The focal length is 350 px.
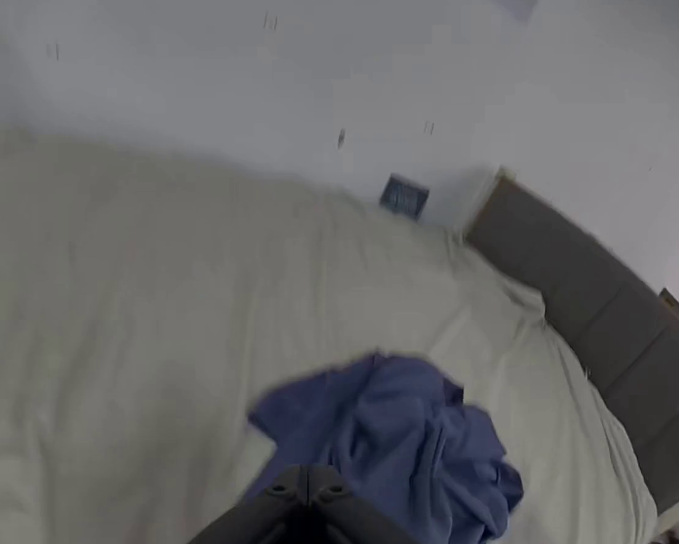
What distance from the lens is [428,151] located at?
3.910ft

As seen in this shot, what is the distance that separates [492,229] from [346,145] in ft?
1.894

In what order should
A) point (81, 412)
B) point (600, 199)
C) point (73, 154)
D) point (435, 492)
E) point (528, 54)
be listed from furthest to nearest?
point (600, 199), point (528, 54), point (73, 154), point (435, 492), point (81, 412)

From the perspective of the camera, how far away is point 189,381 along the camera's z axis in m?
0.317

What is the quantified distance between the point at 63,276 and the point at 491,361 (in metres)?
0.704

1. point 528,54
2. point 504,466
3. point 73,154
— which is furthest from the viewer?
point 528,54

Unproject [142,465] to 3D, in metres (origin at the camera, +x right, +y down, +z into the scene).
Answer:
(-0.163, 0.156, 0.225)

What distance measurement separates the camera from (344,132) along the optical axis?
1092mm

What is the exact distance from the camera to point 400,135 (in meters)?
1.139

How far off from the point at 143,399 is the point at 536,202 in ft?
3.828

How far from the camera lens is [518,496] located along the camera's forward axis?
0.356 meters

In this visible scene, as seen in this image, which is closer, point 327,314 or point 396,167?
point 327,314

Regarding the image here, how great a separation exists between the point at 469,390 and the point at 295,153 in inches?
34.79

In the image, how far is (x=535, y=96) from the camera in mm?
1136

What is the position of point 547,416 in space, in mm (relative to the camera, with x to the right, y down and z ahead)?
(402, 257, 549)

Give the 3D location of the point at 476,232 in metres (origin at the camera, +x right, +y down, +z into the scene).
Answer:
(0.506, -0.156, 1.236)

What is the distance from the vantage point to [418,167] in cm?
122.0

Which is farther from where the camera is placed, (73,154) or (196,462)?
(73,154)

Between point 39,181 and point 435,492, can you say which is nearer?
point 435,492

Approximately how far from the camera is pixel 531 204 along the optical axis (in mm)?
1040

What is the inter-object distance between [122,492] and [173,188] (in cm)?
59.8

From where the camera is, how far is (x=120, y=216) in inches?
19.49

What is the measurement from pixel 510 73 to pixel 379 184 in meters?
0.669
